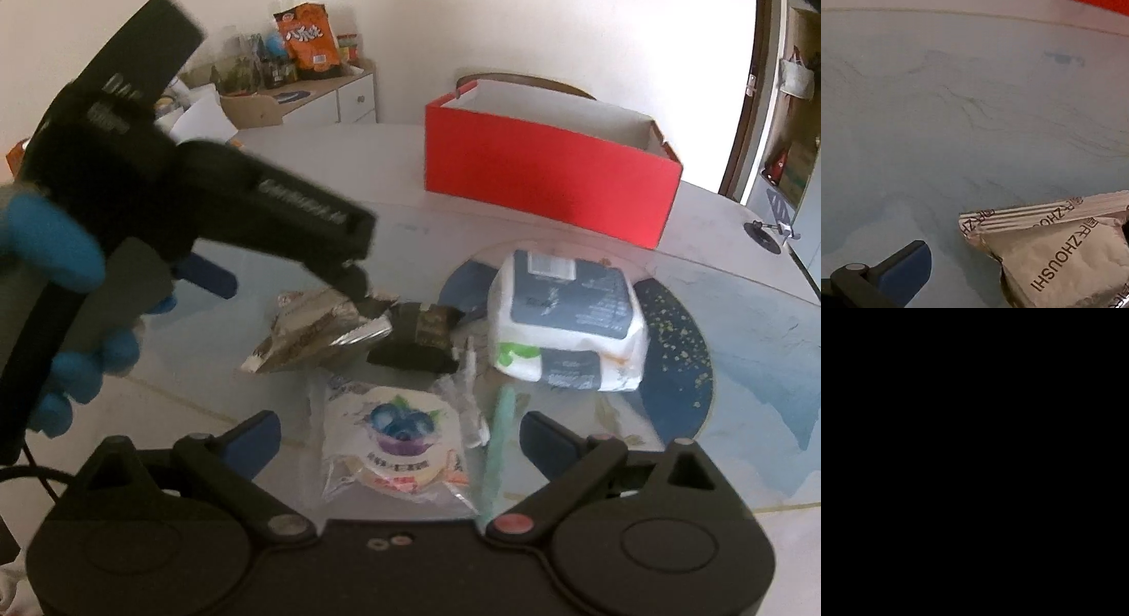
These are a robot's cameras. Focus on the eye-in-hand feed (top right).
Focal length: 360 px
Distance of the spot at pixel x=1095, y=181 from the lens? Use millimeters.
Along the camera's viewing axis, the spot at pixel x=1095, y=181 is 221mm out.

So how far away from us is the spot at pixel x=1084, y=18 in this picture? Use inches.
The spot at pixel x=1084, y=18 sits 11.8in from the camera.

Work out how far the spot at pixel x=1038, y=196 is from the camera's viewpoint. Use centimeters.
Looking through the camera, the spot at pixel x=1038, y=196 is about 21.4cm away.

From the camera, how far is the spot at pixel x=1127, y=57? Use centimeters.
The estimated depth of the spot at pixel x=1127, y=57 from the camera is 28.0cm.

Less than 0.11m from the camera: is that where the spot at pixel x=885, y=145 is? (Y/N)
N.

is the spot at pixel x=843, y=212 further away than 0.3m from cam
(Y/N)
N.

